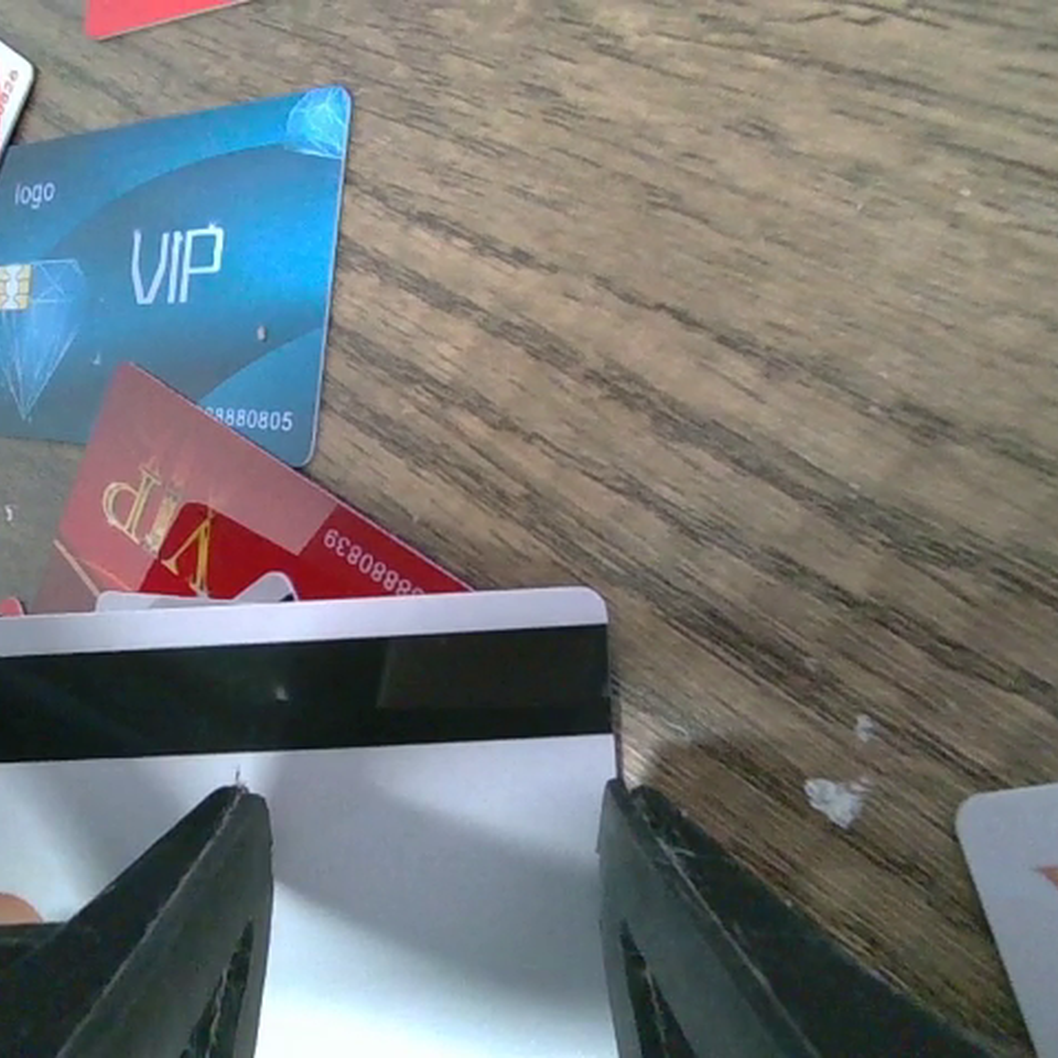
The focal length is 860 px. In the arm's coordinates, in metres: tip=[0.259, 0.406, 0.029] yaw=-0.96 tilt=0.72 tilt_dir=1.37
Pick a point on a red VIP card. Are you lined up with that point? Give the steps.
Red VIP card: at (184, 508)
Spot straight below the gripper: (450, 832)
Offset right in the picture ≈ -0.052 m
Offset up in the picture ≈ 0.040 m
Picture right, in the arm's axes = (cos(yaw), sin(yaw)) = (cos(-0.96), sin(-0.96)) = (0.574, -0.819)
Picture up, in the arm's axes = (-sin(yaw), cos(yaw)) = (0.819, 0.574)
Move = offset right × picture right + offset up × picture up = -0.052 × (0.574, -0.819) + 0.040 × (0.819, 0.574) = (0.003, 0.066) m
Goal = tip + move = (0.259, 0.406) + (0.003, 0.066) = (0.262, 0.472) m
Distance to move = √(0.003² + 0.066²) = 0.066 m
Lined up (within 0.02 m)? 0.066 ≥ 0.02, so no
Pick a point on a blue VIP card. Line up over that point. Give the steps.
Blue VIP card: at (168, 243)
Spot straight below the gripper: (450, 832)
Offset right in the picture ≈ -0.056 m
Offset up in the picture ≈ 0.083 m
Picture right, in the arm's axes = (cos(yaw), sin(yaw)) = (cos(-0.96), sin(-0.96)) = (0.574, -0.819)
Picture up, in the arm's axes = (-sin(yaw), cos(yaw)) = (0.819, 0.574)
Move = offset right × picture right + offset up × picture up = -0.056 × (0.574, -0.819) + 0.083 × (0.819, 0.574) = (0.036, 0.094) m
Goal = tip + move = (0.259, 0.406) + (0.036, 0.094) = (0.295, 0.500) m
Distance to move = √(0.036² + 0.094²) = 0.101 m
Lined up before the move (within 0.02 m)? 0.101 ≥ 0.02, so no
